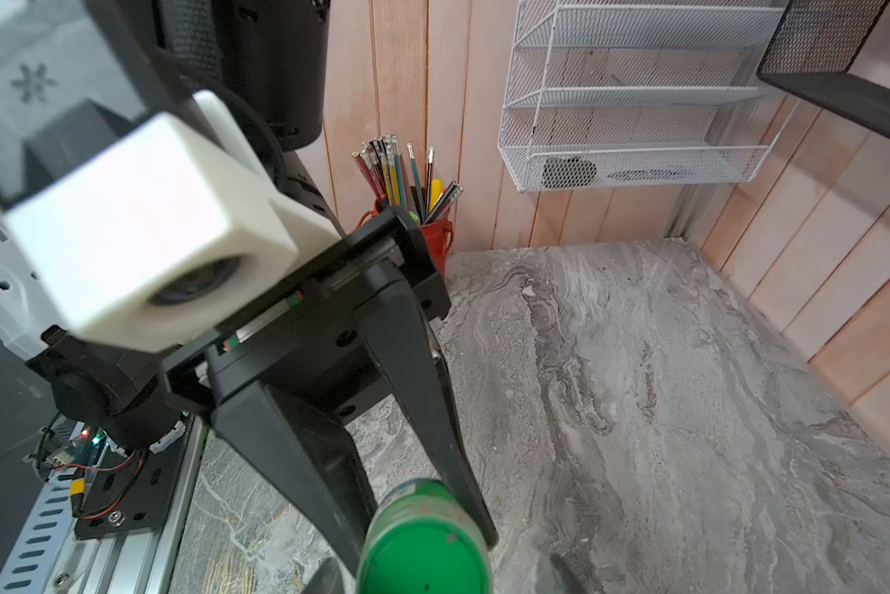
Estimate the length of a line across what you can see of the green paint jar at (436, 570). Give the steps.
Physical size ≈ 3.1 cm
Endpoints: (358, 570), (491, 570)
Size in pixels = 491 - 358 = 133 px
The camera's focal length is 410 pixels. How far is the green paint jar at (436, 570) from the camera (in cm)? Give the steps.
Depth = focal length × physical size / size in pixels = 410 × 3.1 / 133 = 9.6 cm
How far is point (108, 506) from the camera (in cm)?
36.6
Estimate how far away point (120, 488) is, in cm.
37.8
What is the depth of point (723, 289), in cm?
61.9
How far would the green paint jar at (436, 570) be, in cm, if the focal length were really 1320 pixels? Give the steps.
Depth = focal length × physical size / size in pixels = 1320 × 3.1 / 133 = 30.8 cm
